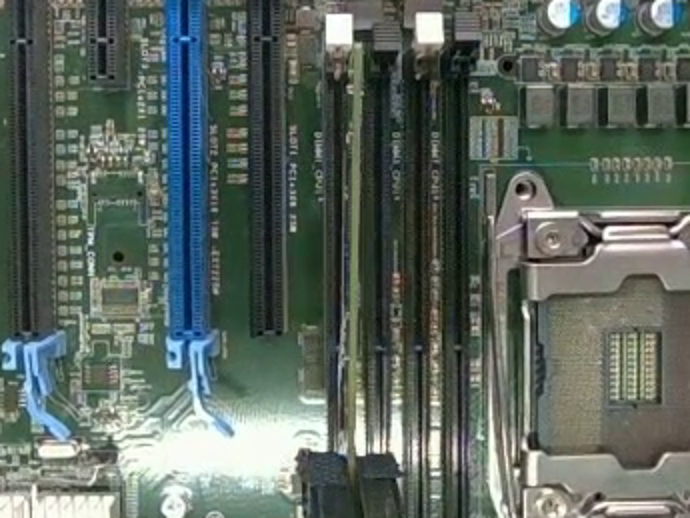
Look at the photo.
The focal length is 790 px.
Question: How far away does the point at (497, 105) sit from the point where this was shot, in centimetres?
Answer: Roughly 20.6 centimetres.

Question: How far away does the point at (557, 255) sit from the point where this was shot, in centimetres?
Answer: Roughly 20.7 centimetres.

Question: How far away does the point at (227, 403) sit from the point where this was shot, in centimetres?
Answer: Roughly 21.2 centimetres.

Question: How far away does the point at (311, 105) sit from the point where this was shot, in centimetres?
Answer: Roughly 20.4 centimetres.

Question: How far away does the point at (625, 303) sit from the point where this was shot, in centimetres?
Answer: Roughly 21.0 centimetres.

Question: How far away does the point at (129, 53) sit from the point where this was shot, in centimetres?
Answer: Roughly 20.0 centimetres.

